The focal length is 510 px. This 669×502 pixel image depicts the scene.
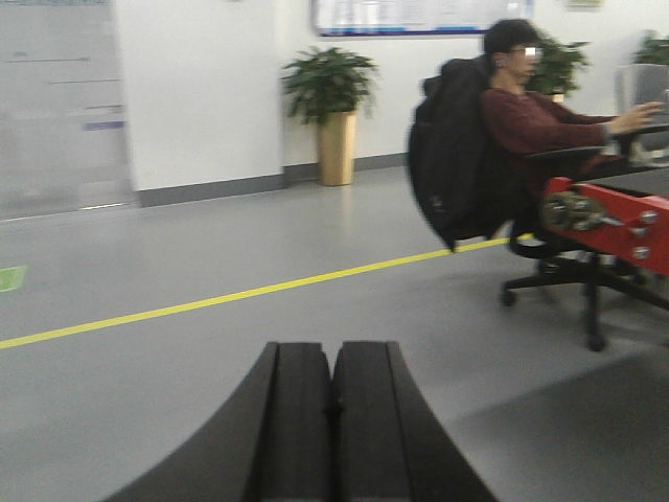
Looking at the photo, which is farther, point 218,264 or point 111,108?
point 111,108

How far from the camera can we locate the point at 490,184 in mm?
1991

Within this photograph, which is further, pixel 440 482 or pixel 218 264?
pixel 218 264

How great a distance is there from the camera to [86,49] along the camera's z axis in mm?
3020

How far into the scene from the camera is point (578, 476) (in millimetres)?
1238

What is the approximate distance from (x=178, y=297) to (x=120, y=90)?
1.638m

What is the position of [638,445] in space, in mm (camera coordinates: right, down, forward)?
(806, 556, 1329)

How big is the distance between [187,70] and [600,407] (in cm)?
284.7

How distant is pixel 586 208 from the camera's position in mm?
1029

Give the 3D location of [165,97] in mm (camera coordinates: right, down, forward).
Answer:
(-985, -815, 3250)

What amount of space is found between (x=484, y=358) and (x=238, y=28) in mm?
2576

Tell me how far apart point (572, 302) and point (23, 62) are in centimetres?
305.5

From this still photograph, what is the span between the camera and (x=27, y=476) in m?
1.262

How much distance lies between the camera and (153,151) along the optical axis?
3.304 metres

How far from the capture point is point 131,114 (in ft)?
10.505

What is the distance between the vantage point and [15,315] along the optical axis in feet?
6.627

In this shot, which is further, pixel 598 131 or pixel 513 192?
pixel 513 192
